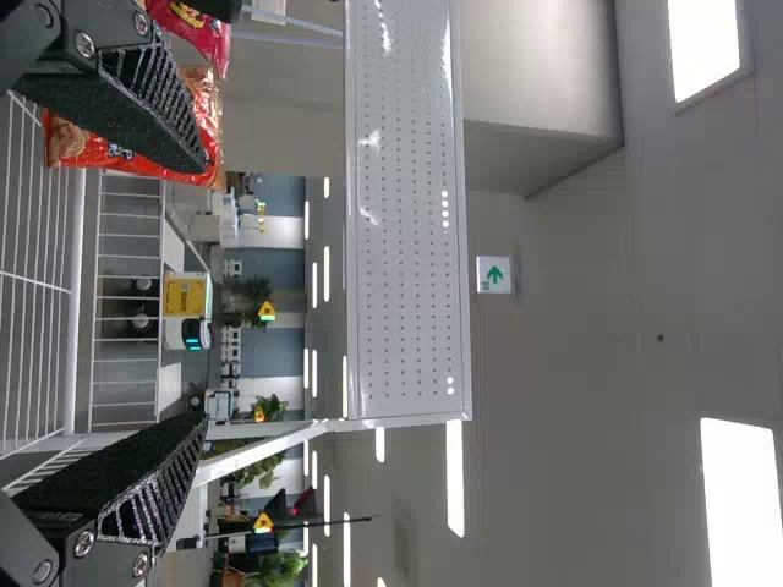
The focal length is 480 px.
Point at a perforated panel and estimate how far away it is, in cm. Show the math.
Position in the image: (410, 220)
Edge pixels: (346, 211), (465, 208)
Apparent size = √((465 - 346)² + (211 - 208)²) = 119 px
True size ≈ 18.9 cm
Distance from the camera = focal length × true size / apparent size = 480 × 18.9 / 119 = 76.2 cm
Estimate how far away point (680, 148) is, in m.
1.775
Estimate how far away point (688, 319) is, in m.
1.721
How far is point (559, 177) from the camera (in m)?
2.482
